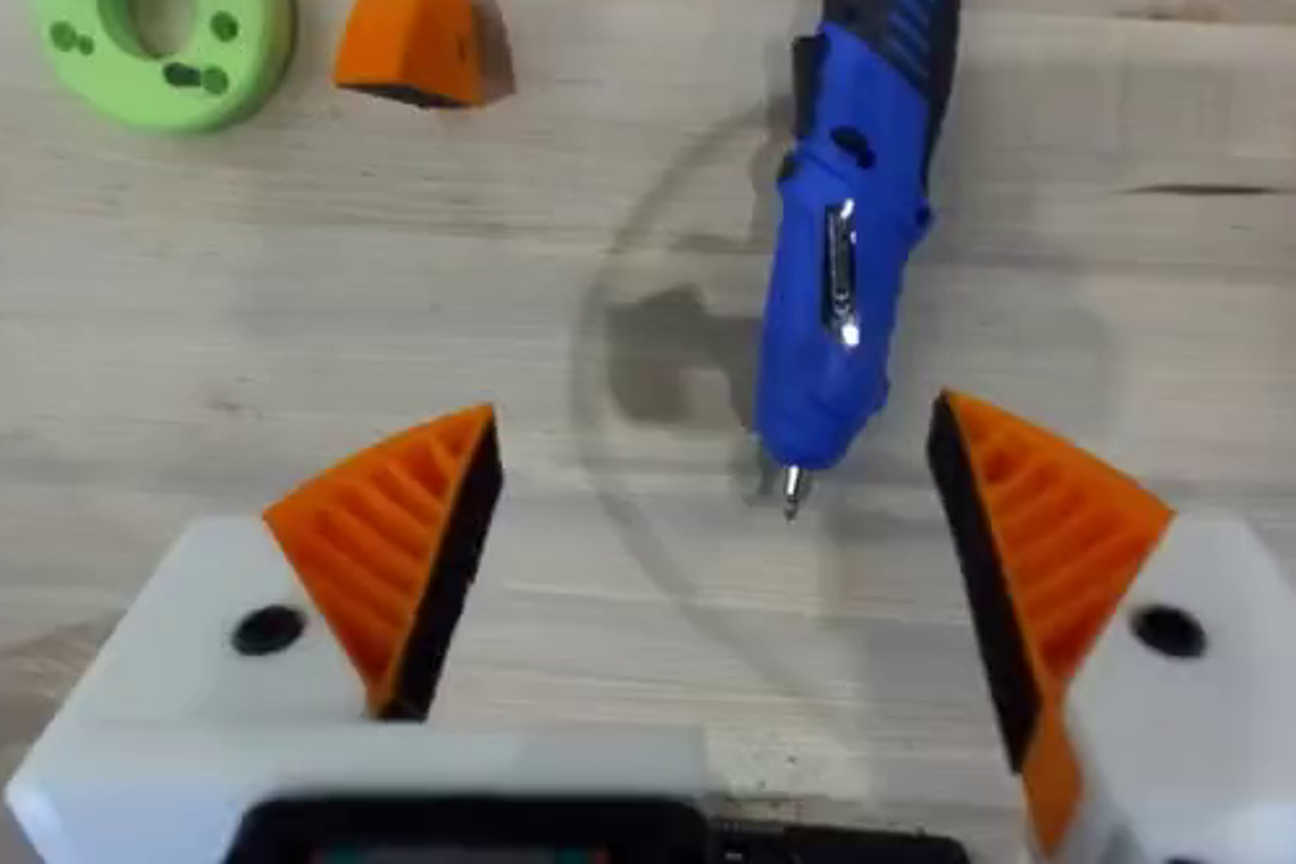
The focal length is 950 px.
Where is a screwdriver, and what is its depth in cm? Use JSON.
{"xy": [849, 188], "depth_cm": 31.8}
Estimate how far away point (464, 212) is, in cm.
36.9
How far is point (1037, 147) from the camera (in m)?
0.35
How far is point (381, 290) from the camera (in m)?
0.38
